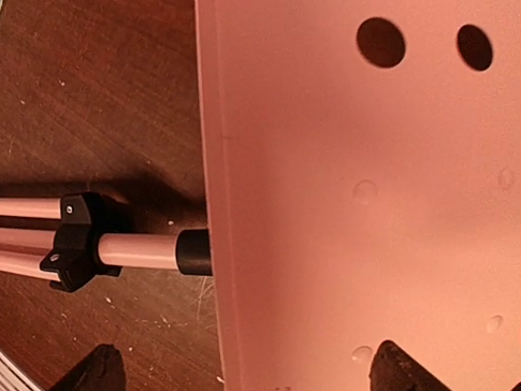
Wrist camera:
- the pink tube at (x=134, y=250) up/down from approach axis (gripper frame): down by 3 cm
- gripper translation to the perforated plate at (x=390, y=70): right by 5 cm / up by 7 cm / forward by 6 cm
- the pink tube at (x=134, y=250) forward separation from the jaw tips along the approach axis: 9 cm
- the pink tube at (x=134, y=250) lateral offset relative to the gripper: left by 6 cm
